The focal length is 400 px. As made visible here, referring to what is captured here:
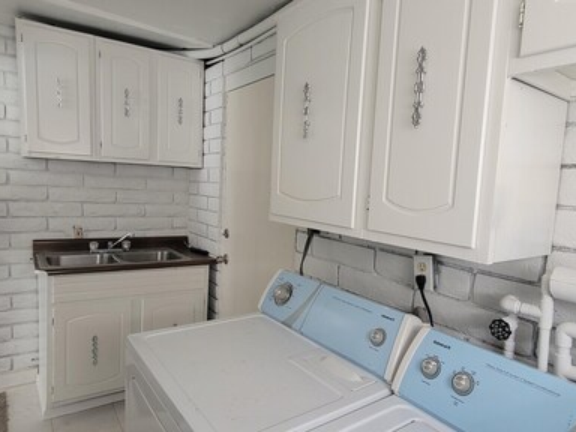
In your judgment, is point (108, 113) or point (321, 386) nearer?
point (321, 386)

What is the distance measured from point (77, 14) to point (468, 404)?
8.58 ft

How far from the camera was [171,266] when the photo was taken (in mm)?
2556

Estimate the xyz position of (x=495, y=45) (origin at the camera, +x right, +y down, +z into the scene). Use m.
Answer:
(0.45, -0.37, 0.83)

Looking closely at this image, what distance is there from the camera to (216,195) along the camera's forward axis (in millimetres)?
2693

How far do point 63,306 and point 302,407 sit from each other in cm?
175

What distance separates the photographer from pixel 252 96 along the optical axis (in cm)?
233

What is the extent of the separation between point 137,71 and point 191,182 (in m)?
0.85

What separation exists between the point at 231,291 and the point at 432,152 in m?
1.83

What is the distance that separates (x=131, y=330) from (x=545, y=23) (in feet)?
8.10

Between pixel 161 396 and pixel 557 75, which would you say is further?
pixel 161 396

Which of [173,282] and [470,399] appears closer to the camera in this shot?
[470,399]

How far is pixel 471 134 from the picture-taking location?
87cm

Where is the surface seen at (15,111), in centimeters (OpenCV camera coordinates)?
(-161, -62, 256)

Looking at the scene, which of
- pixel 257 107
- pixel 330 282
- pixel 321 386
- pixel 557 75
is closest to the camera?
pixel 557 75

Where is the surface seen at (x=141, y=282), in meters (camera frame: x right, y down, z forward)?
(-0.85, 0.40, 2.46)

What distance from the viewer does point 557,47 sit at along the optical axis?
0.73 meters

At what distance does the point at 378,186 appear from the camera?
3.63ft

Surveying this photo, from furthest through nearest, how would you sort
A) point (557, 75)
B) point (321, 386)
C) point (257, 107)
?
point (257, 107) → point (321, 386) → point (557, 75)

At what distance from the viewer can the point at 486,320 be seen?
1171mm

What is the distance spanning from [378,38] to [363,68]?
0.09m

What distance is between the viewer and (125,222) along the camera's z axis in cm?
295

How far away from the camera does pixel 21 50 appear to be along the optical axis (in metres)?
2.32
